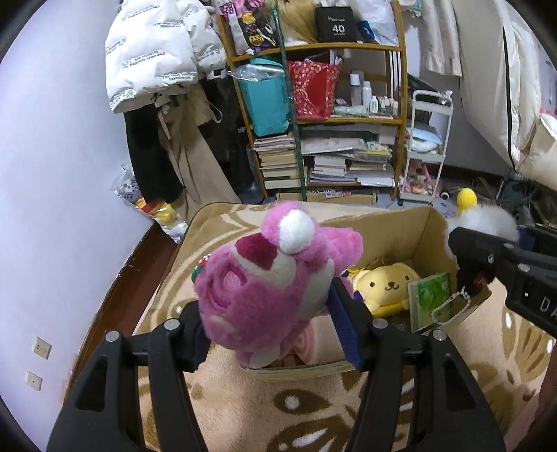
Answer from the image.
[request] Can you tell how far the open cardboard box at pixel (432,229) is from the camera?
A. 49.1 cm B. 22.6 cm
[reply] B
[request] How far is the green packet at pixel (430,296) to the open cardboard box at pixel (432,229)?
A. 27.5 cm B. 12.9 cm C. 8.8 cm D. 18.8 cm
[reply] C
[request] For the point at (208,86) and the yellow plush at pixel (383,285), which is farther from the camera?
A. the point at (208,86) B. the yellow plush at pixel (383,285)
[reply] A
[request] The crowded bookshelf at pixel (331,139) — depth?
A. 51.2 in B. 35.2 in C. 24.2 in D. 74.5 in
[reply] B
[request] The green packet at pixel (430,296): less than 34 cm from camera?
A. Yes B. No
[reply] A
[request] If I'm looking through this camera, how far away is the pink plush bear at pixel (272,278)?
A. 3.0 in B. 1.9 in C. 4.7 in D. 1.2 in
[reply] A
